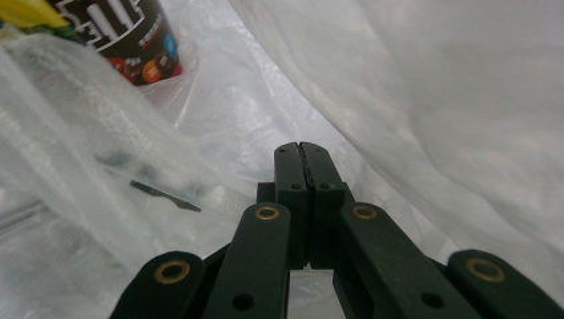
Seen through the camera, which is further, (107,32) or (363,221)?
(107,32)

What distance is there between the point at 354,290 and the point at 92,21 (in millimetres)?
115

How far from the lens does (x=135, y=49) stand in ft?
0.37

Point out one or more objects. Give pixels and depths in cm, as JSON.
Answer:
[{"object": "can", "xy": [127, 40], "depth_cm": 10.9}]

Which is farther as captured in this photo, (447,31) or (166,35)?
(447,31)

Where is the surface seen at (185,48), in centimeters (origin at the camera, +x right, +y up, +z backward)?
(-5.3, 6.2, -16.0)

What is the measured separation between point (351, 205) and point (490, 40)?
0.448 feet

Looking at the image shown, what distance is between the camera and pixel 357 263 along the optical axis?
0.201 feet

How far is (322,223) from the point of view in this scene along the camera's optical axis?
0.08 meters

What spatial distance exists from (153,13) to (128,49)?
1.9cm

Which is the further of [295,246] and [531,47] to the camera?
[531,47]

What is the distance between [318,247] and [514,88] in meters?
0.12

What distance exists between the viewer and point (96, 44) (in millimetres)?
102

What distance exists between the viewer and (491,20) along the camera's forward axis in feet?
0.51

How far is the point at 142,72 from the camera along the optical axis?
12.1 cm

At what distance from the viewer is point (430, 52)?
15.0 centimetres

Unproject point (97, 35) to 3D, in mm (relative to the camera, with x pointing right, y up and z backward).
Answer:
(-64, 43, -100)

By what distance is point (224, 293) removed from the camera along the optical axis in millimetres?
49
